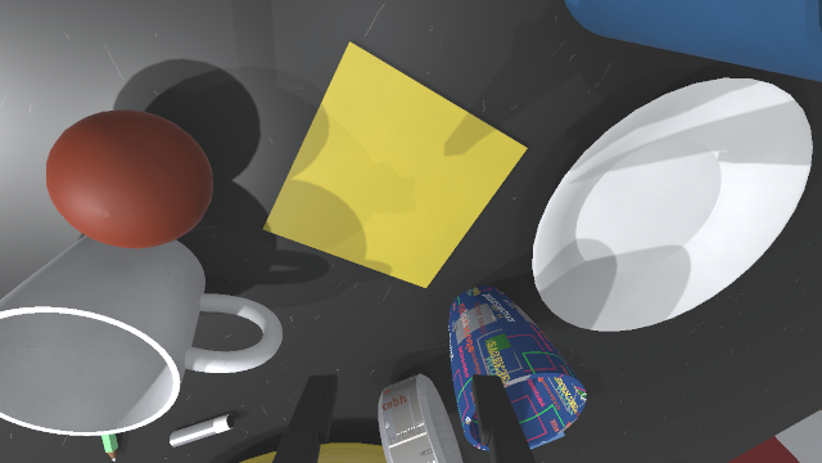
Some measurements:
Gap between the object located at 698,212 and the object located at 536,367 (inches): 0.5
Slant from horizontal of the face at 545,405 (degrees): 85
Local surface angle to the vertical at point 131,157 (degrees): 42
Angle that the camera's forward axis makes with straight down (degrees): 34
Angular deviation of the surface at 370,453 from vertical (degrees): 75
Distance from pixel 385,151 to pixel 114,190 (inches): 4.5
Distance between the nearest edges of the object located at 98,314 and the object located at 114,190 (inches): 0.5
